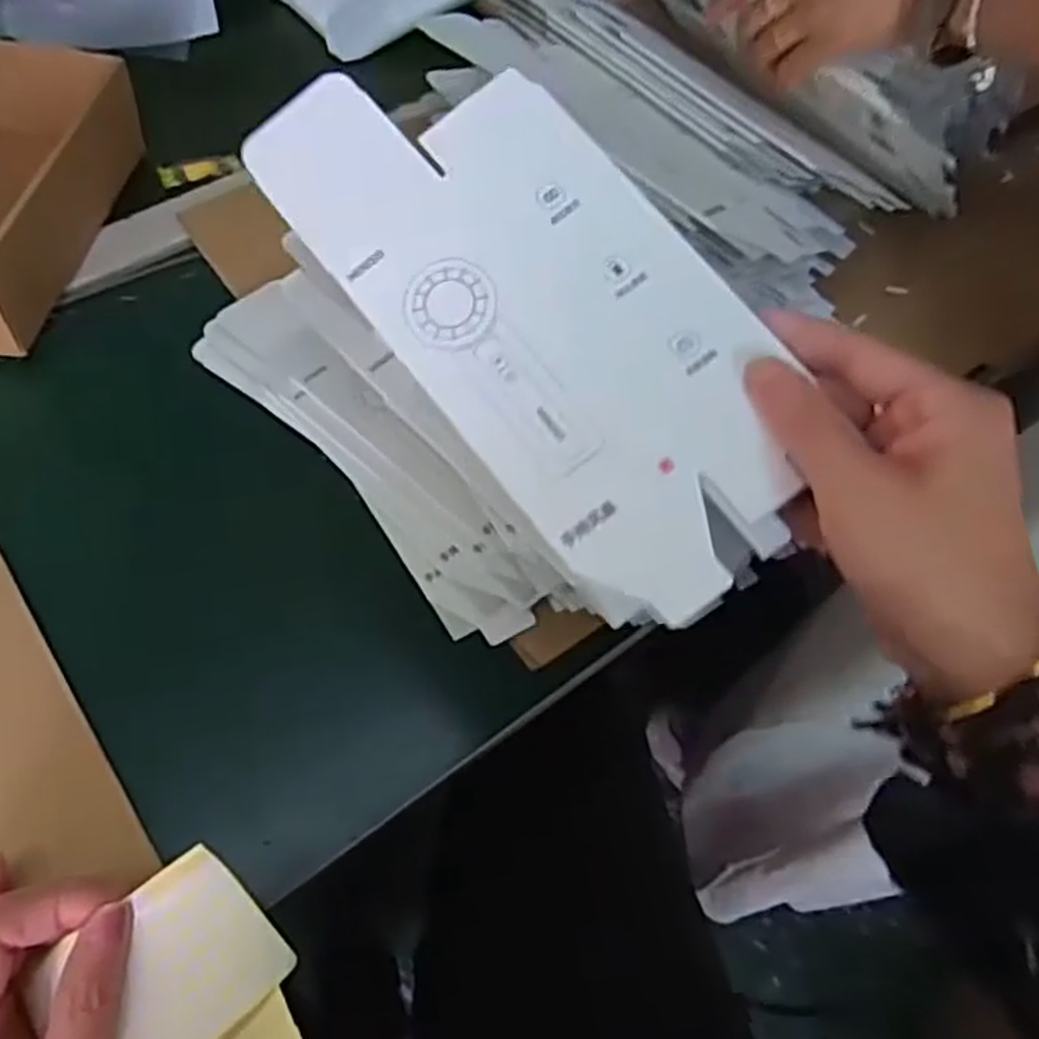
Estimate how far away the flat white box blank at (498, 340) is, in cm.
35.5
